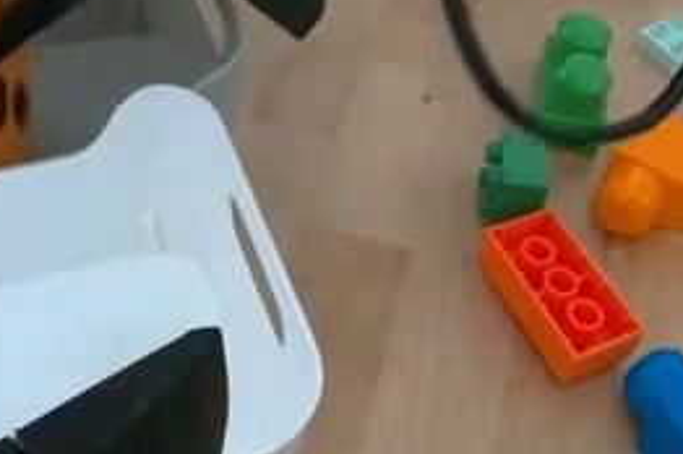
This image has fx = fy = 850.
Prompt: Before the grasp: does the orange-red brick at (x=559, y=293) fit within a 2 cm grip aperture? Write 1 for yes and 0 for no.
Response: 0

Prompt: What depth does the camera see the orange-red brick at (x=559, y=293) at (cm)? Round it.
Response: 31 cm

